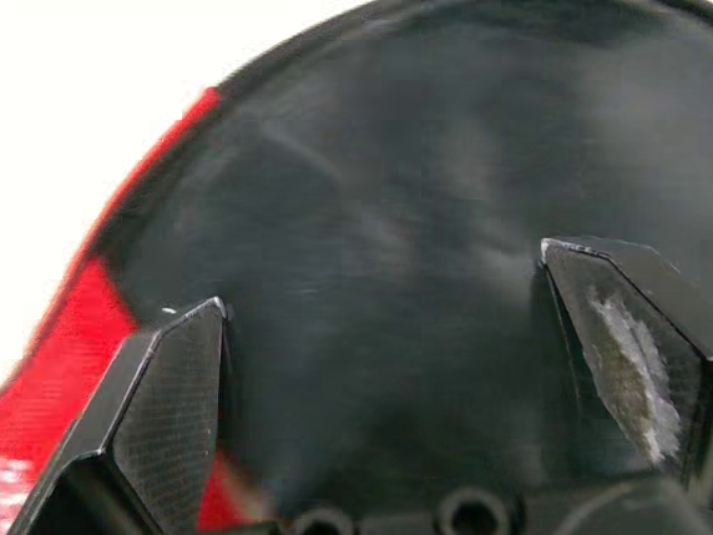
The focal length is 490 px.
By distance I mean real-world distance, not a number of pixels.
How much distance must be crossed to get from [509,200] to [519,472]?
2.09 inches

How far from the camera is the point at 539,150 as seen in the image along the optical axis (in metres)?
0.11

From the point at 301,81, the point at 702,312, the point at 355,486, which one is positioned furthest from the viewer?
the point at 301,81

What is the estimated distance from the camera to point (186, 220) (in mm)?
102

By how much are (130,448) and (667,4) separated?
0.512 feet

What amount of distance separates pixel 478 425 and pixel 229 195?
6.7 centimetres

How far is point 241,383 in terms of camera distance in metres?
0.09

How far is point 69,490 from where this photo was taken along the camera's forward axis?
54 mm

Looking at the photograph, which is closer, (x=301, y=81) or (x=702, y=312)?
(x=702, y=312)

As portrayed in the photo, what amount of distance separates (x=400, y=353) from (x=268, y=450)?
0.100 ft

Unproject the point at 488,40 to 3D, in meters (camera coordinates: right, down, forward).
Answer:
(0.031, -0.054, 0.116)

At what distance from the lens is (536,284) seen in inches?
3.88

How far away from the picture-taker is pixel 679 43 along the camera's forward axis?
128 millimetres

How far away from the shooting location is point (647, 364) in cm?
6.8

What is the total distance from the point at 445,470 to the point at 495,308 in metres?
0.03

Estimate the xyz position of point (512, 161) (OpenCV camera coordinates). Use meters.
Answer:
(0.034, -0.023, 0.107)

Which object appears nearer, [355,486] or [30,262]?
[355,486]

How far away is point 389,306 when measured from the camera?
98 mm

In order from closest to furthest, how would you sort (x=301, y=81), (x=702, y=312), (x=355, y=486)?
(x=702, y=312) < (x=355, y=486) < (x=301, y=81)

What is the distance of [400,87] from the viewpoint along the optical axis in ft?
0.37

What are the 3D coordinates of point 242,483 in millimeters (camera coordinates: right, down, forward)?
(-20, 39, 87)

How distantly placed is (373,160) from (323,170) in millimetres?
11

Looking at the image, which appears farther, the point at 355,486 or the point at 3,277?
the point at 3,277
